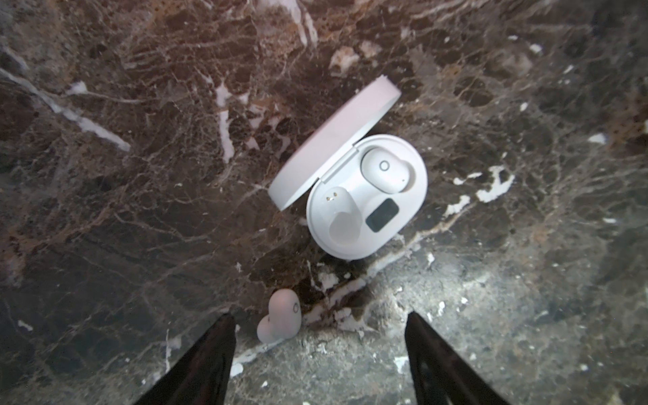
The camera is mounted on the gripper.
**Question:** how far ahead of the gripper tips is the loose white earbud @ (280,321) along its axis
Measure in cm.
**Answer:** Approx. 1.0 cm.

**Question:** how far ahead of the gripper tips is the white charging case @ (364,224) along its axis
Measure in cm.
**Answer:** Approx. 2.4 cm.

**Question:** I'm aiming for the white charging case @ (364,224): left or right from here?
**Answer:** That's right.

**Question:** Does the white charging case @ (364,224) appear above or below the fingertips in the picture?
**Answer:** In the picture, the white charging case @ (364,224) is above the fingertips.

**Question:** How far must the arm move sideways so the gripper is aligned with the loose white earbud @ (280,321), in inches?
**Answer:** 0.6 in to the left.

